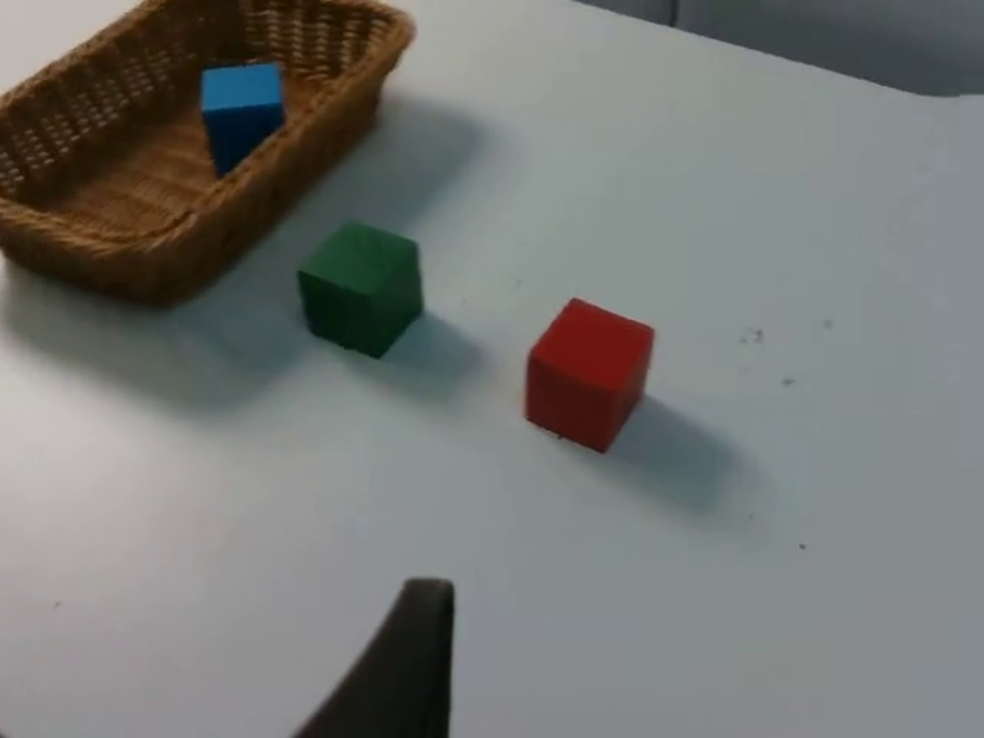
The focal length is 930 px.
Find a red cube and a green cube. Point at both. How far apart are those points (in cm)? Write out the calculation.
Red cube: pixel (589, 362), depth ≈ 46.5 cm
Green cube: pixel (360, 280), depth ≈ 50.6 cm
Difference across the image ≈ 12.8 cm
Depth difference = 50.6 - 46.5 = 4.1 cm
Straight-line distance = √(difference across the image² + depth difference²) = √(12.8² + 4.1²) = 13.4 cm
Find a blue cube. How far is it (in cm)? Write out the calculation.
Location: (240, 96)
Opposite edges: (205, 123), (285, 113)
Size in the image = √((285 - 205)² + (123 - 113)²) = 81 px
Physical size ≈ 5.1 cm
Distance from the camera = focal length × physical size / size in the image = 930 × 5.1 / 81 = 58.6 cm
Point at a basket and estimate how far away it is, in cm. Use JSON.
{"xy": [117, 208], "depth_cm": 61.8}
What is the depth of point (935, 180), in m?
0.641
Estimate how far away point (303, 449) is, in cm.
49.6
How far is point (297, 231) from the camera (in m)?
0.615
